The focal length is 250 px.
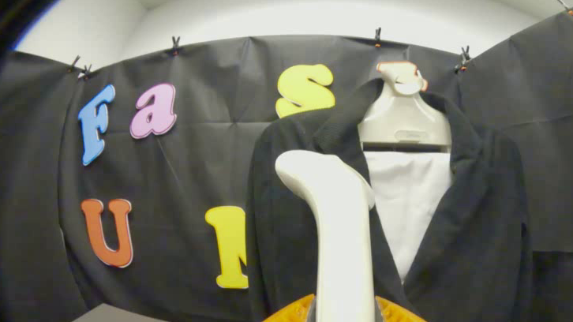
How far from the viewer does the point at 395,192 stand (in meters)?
0.277

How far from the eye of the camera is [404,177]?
280 mm

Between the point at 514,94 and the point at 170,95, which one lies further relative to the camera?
the point at 170,95

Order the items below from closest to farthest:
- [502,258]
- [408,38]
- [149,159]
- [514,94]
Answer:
[502,258] < [514,94] < [149,159] < [408,38]

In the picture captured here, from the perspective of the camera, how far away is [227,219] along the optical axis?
756 millimetres

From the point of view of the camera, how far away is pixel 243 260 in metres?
0.735

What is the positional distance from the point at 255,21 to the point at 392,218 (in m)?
0.988

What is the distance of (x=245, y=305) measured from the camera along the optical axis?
28.14 inches

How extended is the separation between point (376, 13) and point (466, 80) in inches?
19.94

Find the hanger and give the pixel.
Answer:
(402, 114)

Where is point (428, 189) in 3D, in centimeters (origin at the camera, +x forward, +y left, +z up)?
(27.0, -16.9, -3.7)

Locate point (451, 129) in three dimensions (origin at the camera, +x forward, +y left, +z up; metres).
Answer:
(0.288, -0.216, 0.057)

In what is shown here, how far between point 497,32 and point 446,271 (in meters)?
1.476

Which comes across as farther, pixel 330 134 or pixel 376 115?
pixel 376 115

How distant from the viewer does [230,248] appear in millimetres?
741

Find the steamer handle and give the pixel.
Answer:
(340,241)

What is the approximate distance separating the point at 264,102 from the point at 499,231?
0.752 m

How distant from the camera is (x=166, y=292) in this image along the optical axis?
72.5 centimetres

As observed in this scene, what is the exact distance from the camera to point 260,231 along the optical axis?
0.304m
